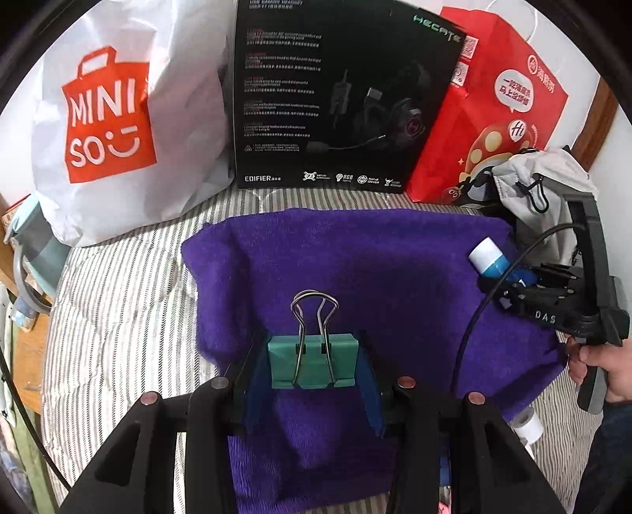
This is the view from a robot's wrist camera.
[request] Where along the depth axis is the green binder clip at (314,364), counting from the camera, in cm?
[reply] 10.7 cm
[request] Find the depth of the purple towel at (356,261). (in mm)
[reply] 215 mm
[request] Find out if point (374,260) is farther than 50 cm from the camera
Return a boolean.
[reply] false
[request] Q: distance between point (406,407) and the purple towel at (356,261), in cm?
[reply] 16.0 cm
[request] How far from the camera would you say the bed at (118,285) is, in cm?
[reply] 17.7 cm
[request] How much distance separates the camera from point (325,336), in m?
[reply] 0.107 m
